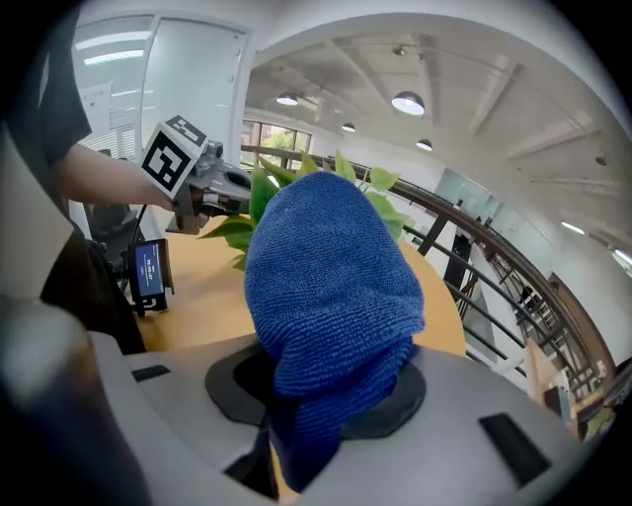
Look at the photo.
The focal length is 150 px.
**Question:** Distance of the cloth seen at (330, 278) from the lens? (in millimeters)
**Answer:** ~75mm

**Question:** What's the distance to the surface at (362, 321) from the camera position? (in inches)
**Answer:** ~2.4in

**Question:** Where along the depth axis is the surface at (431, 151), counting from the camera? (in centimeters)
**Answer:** ~355.0cm

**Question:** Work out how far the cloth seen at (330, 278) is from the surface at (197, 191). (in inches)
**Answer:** ~8.1in

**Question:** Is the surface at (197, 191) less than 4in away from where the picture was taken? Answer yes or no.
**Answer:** no

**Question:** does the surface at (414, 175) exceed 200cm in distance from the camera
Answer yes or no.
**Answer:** yes

